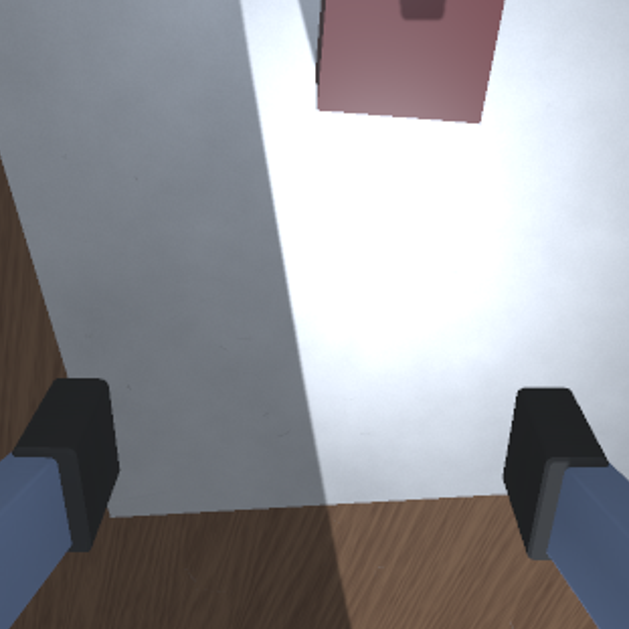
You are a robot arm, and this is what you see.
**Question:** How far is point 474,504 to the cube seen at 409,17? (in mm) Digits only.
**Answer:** 228

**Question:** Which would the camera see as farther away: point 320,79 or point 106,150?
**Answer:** point 106,150

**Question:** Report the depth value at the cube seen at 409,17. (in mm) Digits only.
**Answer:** 189

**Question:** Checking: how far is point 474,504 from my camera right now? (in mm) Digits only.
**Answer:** 344

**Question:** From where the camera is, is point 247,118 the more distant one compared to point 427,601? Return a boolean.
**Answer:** false

